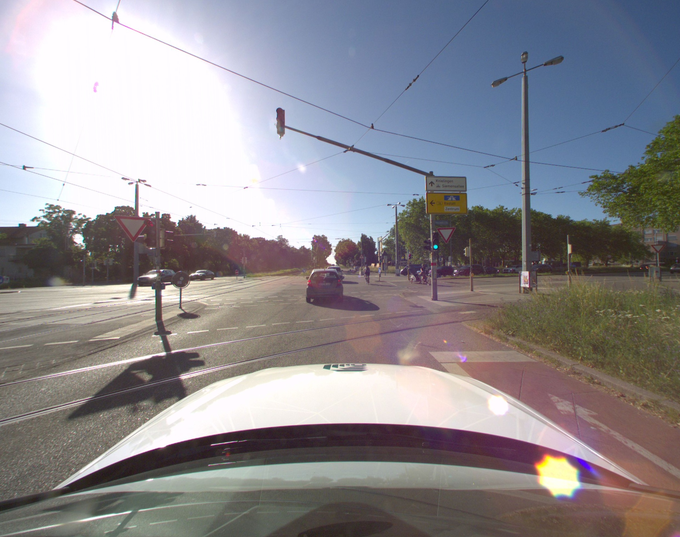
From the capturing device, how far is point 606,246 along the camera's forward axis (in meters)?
77.5

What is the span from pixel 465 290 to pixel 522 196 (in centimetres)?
623

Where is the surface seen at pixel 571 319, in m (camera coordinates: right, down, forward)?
(4.60, 1.00, 5.22)

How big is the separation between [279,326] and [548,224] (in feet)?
282

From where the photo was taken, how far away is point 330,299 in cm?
1121

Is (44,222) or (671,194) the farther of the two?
(44,222)

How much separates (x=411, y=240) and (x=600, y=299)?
52.9m

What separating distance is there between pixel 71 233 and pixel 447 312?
64.6 m

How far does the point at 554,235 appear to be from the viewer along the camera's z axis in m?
68.5

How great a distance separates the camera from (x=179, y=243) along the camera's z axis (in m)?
48.7

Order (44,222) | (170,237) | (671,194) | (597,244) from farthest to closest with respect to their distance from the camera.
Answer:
(597,244), (44,222), (671,194), (170,237)

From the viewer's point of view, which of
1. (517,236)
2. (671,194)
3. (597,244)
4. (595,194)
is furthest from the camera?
(597,244)

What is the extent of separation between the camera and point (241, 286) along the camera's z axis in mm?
24296

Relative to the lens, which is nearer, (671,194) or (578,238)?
(671,194)

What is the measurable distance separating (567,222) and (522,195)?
77673mm

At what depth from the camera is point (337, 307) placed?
422 inches

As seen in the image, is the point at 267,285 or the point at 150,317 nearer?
the point at 150,317

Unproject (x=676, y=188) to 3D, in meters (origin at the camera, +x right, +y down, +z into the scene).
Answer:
(26.15, -6.15, 20.25)

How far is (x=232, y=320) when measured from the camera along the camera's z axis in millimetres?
8391

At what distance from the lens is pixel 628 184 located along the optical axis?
28971mm

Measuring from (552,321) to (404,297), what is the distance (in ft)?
29.3

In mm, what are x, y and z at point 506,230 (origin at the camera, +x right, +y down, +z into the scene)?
(38404, -8717, 60560)

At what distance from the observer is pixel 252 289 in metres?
20.4
